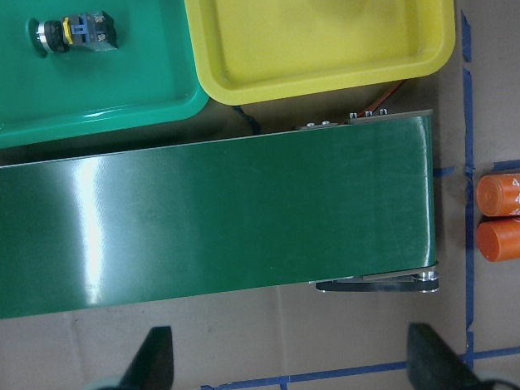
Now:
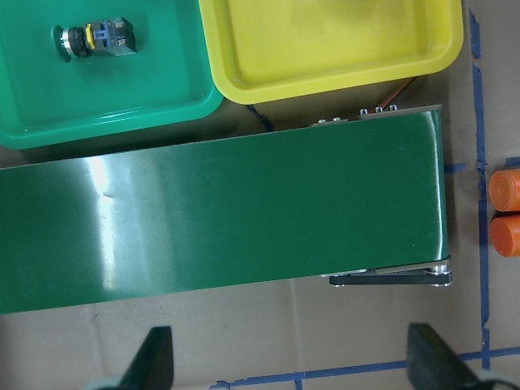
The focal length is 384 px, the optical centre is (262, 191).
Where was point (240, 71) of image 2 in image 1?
[227, 71]
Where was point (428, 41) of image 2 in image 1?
[419, 44]
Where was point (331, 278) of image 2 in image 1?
[317, 284]
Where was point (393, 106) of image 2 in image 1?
[383, 110]
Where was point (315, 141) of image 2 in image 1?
[303, 146]
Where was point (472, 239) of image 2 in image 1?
[458, 244]
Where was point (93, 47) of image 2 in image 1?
[71, 43]
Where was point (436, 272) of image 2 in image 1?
[423, 278]
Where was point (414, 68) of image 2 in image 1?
[404, 71]
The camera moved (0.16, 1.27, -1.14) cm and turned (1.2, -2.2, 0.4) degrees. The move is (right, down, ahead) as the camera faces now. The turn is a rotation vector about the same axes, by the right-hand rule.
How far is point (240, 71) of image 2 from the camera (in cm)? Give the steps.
Same point in image 1: (227, 71)
Lens distortion: small
With the camera's turn undone = (227, 71) rotated by (-1.2, 2.2, -0.4) degrees = (241, 80)
Parallax in y = 80 − 71 = 9 px, too small to triangulate
Estimated depth ≈ 42.1 cm
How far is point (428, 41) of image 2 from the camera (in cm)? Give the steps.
Same point in image 1: (419, 44)
Lens distortion: small
With the camera's turn undone = (419, 44) rotated by (-1.2, 2.2, -0.4) degrees = (434, 50)
Parallax in y = 50 − 41 = 9 px, too small to triangulate
Estimated depth ≈ 41.6 cm
